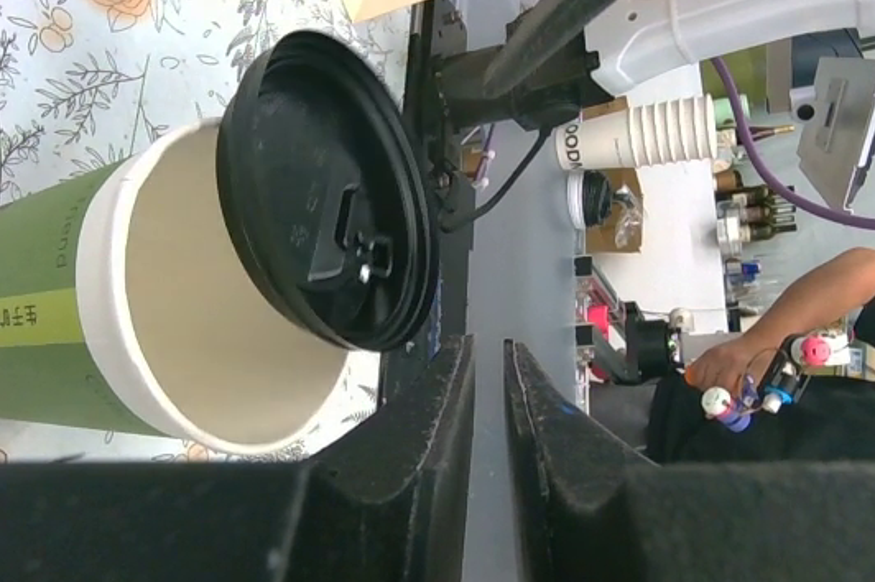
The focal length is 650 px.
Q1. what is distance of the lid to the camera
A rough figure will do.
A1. approx. 0.19 m

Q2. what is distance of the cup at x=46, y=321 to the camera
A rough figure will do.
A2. approx. 0.14 m

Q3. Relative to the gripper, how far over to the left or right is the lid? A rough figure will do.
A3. left 0.05 m

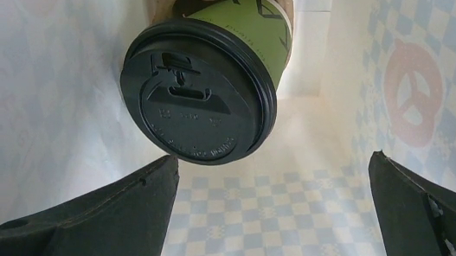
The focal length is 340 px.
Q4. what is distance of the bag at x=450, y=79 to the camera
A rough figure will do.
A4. approx. 0.14 m

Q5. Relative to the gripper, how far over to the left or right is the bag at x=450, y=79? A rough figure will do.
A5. right 0.07 m

